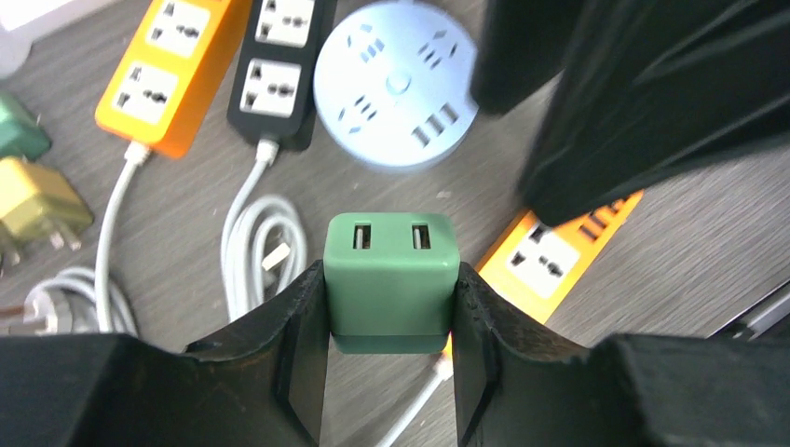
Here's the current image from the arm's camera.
**Roughly where is the round blue socket hub relative to the camera, in m? Use x right, y down, z forward for the axes and give x, y, z.**
(0.001, -0.076, 0.255)

**Could you estimate the x, y, z coordinates of the green plastic USB plug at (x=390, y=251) relative to the camera? I'd like them in m, and the axes are x right, y down, z forward.**
(-0.001, 0.007, 0.116)

